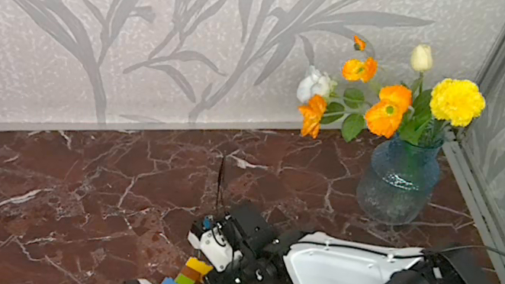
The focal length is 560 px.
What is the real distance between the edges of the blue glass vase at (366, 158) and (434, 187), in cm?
12.5
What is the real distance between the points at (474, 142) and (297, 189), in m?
0.447
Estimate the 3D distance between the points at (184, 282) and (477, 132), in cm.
75.9
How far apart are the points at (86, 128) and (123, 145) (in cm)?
10.0
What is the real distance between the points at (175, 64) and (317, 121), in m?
0.360
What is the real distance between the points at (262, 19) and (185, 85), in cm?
21.4
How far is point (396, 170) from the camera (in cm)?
99.4
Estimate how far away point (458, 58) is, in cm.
114.4
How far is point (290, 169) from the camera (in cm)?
116.5
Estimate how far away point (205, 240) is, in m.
0.901
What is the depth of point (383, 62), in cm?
114.6
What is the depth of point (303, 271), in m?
0.686
